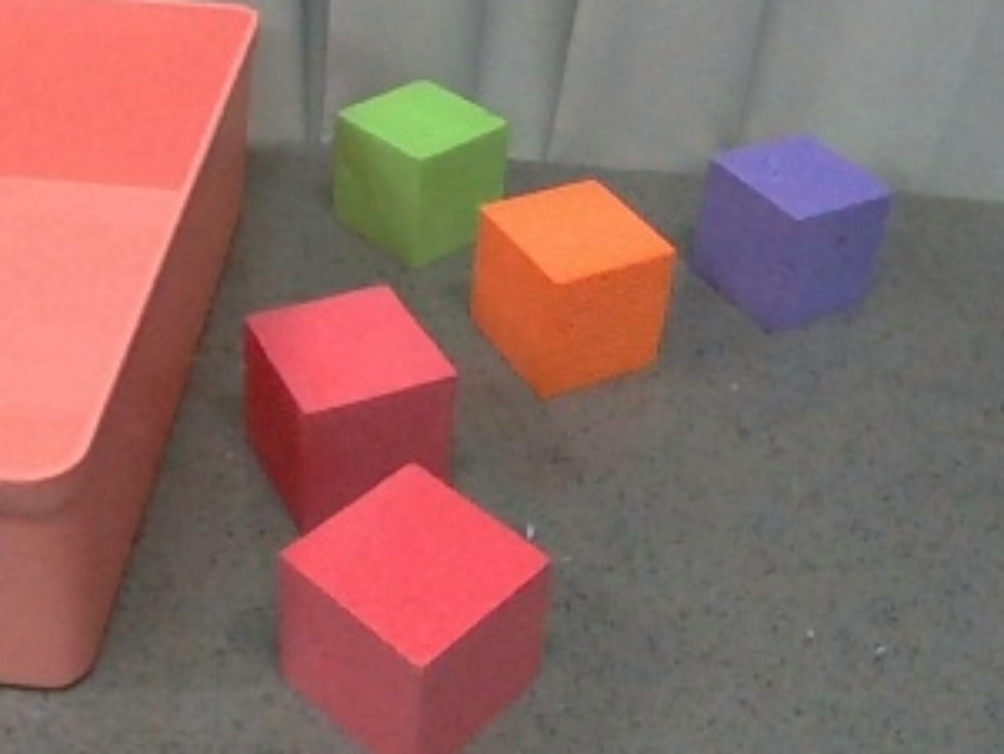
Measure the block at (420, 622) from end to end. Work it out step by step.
True span ≈ 8.3 cm
Opposite edges: (315, 532), (512, 701)
Span in the image = √((512 − 315)² + (701 − 532)²) = 260 px
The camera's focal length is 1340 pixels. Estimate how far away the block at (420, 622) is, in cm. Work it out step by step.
Depth = focal length × true span / span in the image = 1340 × 8.3 / 260 = 42.8 cm
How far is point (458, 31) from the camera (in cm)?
68.6
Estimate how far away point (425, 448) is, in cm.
48.8
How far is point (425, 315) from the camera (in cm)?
61.1
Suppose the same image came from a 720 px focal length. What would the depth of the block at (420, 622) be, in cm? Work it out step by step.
Depth = focal length × true span / span in the image = 720 × 8.3 / 260 = 23.0 cm
